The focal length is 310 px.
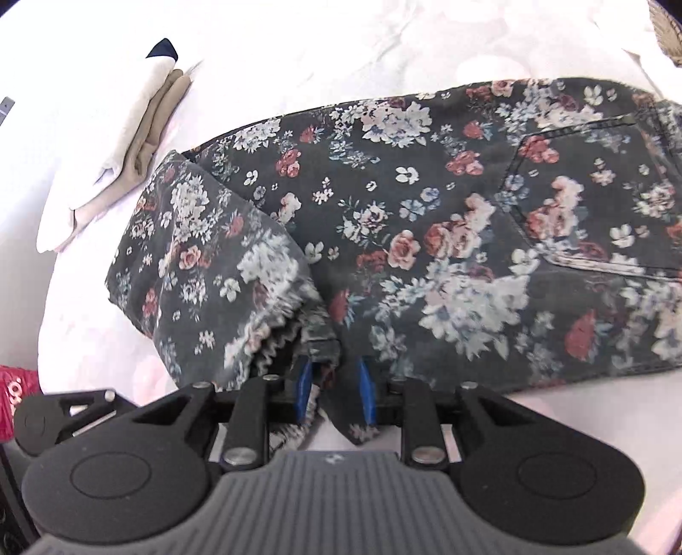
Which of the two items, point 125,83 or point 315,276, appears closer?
point 315,276

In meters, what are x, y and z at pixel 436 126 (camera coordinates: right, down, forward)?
(0.078, -0.121, 0.213)

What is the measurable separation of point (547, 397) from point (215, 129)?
44.4cm

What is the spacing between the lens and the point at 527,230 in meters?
0.16

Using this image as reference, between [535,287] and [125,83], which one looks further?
[125,83]

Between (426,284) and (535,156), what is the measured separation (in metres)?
0.12

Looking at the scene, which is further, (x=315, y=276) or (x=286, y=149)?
(x=286, y=149)

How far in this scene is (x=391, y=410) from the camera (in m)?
0.09

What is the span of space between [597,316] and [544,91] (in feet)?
0.56

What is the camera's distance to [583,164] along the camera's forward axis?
0.14 m

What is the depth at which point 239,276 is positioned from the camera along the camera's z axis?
0.19m

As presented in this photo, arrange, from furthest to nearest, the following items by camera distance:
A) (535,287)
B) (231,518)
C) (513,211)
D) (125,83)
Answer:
(125,83), (513,211), (535,287), (231,518)

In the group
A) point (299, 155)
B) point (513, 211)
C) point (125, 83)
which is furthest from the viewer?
point (125, 83)

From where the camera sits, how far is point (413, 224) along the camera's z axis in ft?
0.66

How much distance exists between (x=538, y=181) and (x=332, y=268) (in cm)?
15.0

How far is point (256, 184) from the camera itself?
0.903 ft

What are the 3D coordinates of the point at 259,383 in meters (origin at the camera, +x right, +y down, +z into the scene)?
(-0.022, 0.028, 0.088)

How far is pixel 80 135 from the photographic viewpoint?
41.7 centimetres

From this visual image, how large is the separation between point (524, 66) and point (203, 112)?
16.82 inches

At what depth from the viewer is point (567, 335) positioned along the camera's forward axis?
0.12m

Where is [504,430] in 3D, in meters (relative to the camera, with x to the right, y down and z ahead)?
(0.039, 0.033, 0.060)

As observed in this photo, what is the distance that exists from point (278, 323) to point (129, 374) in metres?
0.26

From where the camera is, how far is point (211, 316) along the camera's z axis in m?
0.20
